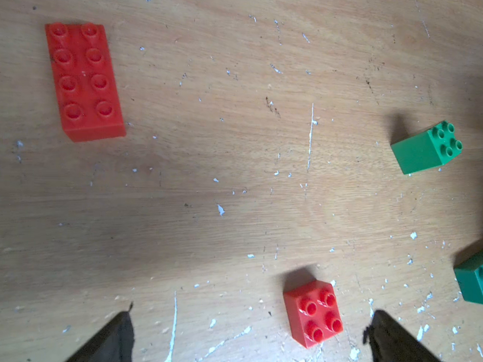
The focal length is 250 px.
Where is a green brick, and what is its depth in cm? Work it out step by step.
Pixel: (433, 147)
Edges: (420, 133), (436, 166)
Span in pixels = √((436 - 420)² + (166 - 133)²) = 37 px
Real span ≈ 3.1 cm
Distance = focal length × real span / span in pixels = 250 × 3.1 / 37 = 20.9 cm
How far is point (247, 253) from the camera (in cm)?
18.7
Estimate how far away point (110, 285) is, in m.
0.154
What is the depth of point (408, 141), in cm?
24.1
